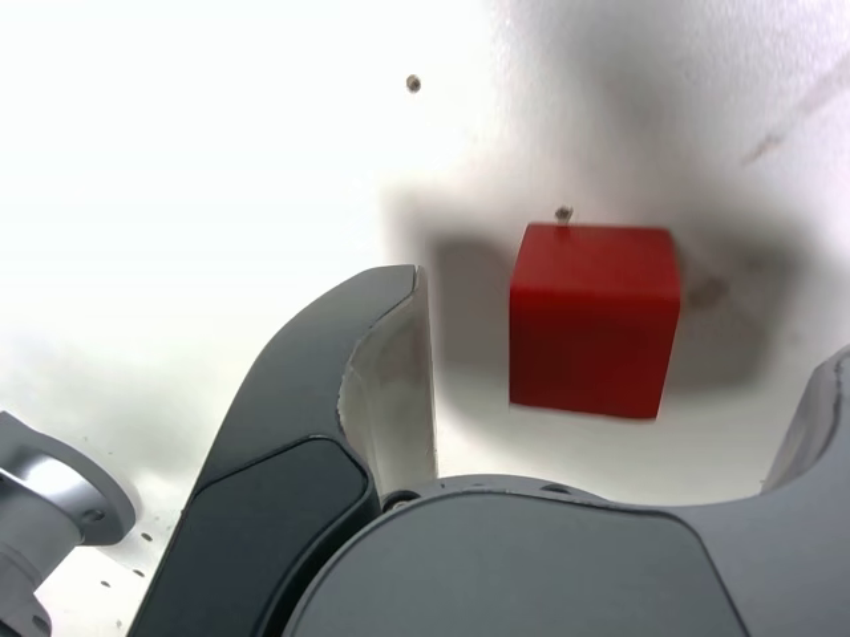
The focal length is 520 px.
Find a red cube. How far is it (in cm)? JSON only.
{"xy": [594, 288], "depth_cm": 12.7}
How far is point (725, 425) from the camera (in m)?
0.182
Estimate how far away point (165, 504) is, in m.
0.336
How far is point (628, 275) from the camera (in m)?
0.131
